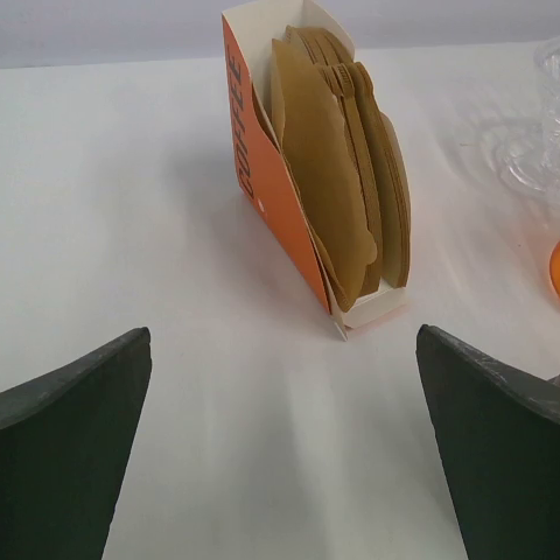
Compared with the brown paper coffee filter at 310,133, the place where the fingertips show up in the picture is lower.
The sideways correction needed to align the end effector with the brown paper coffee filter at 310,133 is 1.3 centimeters right.
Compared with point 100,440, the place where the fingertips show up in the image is higher.
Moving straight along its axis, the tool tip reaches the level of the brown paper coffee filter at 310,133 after 13.2 centimeters.
